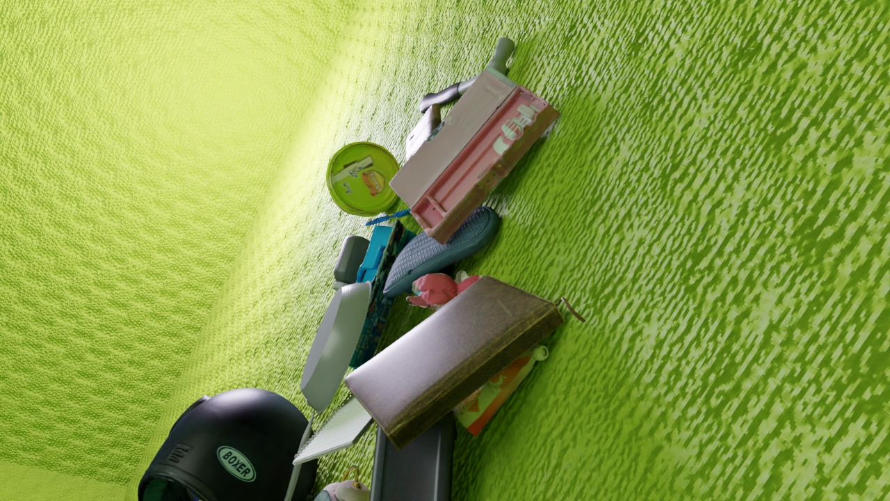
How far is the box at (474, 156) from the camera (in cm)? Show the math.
Edges: (529, 89), (415, 219)
True span ≈ 23.9 cm
Apparent span = √((529 - 415)² + (219 - 89)²) = 173 px
Focal length ≈ 640 px
Distance = focal length · true span / apparent span = 640 · 23.9 / 173 = 88.4 cm
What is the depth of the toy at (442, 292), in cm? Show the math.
Edges: (406, 299), (480, 276)
True span ≈ 10.1 cm
Apparent span = √((480 - 406)² + (299 - 276)²) = 77 px
Distance = focal length · true span / apparent span = 640 · 10.1 / 77 = 83.9 cm
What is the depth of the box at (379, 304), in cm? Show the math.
Edges: (397, 219), (350, 366)
True span ≈ 25.1 cm
Apparent span = √((397 - 350)² + (366 - 219)²) = 154 px
Distance = focal length · true span / apparent span = 640 · 25.1 / 154 = 104.3 cm
